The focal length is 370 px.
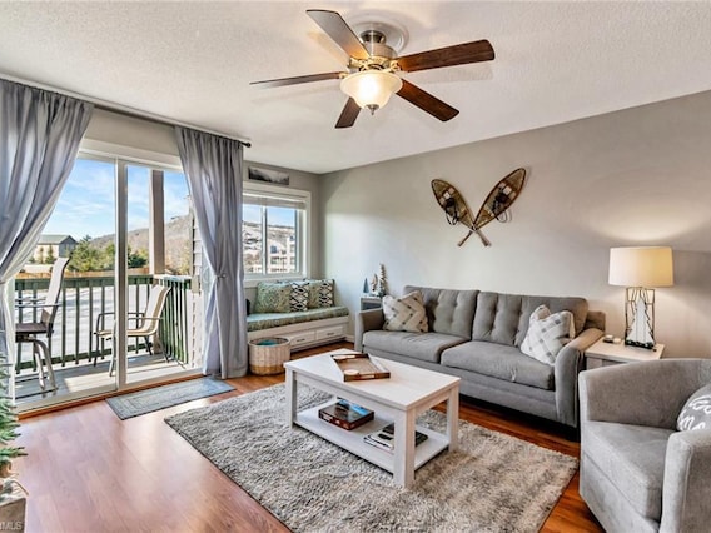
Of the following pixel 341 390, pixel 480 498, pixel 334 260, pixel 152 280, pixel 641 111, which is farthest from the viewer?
pixel 334 260

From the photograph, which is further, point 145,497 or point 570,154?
point 570,154

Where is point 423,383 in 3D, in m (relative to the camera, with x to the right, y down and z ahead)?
(0.43, 0.74, 2.31)

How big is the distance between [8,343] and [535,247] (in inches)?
171

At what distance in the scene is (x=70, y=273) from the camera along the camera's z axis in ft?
10.8

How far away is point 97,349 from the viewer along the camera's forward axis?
3.72 metres

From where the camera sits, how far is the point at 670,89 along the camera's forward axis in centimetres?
256

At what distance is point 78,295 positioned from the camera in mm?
3493

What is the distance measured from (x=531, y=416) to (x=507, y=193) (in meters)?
2.08

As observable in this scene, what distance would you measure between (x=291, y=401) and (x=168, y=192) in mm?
2514

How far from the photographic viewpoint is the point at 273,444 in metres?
2.48

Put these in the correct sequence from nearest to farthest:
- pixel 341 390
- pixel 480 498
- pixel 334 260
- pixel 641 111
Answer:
pixel 480 498 → pixel 341 390 → pixel 641 111 → pixel 334 260

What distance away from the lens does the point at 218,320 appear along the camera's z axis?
3.86 meters

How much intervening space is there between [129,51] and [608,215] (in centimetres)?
368

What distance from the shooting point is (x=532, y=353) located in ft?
9.28

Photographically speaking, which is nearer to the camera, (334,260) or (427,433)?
(427,433)

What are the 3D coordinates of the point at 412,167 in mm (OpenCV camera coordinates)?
(703, -1214, 4473)

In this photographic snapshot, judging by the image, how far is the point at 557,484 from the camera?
202 centimetres

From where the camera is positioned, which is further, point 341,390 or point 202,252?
point 202,252

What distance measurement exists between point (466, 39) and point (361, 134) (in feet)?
5.82

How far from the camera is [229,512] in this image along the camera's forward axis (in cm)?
188

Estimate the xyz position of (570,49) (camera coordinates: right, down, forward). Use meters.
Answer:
(1.25, -1.26, 2.09)

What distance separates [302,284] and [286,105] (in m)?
2.63
